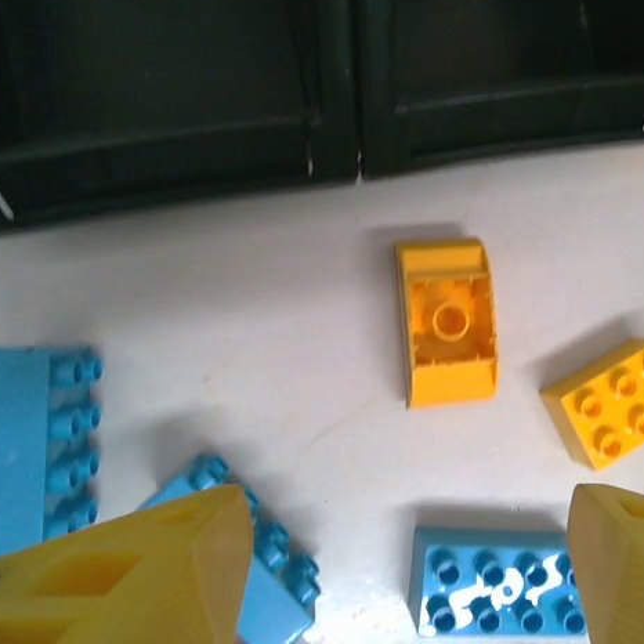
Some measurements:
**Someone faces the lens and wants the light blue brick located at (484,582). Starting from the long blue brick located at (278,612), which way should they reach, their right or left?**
left

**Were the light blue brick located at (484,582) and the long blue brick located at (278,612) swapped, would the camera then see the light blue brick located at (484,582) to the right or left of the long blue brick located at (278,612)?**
left

